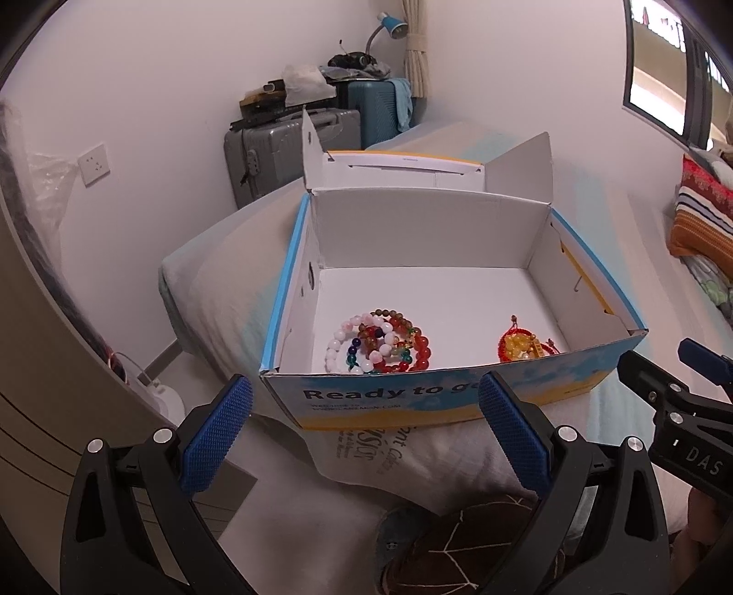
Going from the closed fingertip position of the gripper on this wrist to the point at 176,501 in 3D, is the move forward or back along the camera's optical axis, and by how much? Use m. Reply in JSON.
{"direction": "back", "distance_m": 0.089}

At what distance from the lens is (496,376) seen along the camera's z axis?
0.323ft

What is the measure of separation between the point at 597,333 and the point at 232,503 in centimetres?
83.4

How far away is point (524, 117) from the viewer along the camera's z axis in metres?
0.921

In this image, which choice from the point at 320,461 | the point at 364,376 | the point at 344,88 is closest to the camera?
the point at 364,376

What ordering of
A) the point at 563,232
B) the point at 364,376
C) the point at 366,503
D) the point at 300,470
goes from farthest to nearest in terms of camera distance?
the point at 300,470 > the point at 366,503 > the point at 563,232 > the point at 364,376

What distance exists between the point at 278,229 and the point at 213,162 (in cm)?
56.3

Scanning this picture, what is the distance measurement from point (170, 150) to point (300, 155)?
407mm

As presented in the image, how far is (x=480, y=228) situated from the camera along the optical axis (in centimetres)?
34.5

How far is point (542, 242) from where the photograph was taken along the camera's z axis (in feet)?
1.129

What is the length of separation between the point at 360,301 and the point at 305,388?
0.622ft

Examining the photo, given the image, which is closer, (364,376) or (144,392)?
(364,376)

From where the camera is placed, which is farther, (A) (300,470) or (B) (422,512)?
(A) (300,470)

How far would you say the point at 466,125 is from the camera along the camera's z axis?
1.052 meters

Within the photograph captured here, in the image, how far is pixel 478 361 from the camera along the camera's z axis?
0.283 meters

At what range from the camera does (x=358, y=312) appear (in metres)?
0.332

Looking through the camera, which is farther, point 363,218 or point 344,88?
point 344,88

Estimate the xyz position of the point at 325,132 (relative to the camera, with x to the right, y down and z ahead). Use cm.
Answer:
(-12.2, -54.0, 78.1)

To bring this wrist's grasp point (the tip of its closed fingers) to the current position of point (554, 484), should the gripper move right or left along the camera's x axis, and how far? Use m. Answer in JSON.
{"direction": "right", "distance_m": 0.047}

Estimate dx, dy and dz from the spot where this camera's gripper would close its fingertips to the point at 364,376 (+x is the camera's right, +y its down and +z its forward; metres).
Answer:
(0.000, 0.008, 0.025)

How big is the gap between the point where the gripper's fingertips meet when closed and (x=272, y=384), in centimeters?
6.4

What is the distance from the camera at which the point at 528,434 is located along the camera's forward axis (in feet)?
0.221

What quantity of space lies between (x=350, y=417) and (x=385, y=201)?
0.237 meters

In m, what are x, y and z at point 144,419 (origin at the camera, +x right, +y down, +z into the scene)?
(-0.293, 0.158, 0.267)

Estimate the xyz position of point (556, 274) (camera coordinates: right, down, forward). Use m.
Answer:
(0.261, -0.036, 0.318)

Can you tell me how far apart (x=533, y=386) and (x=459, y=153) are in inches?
35.74

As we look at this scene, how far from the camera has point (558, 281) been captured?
31.3cm
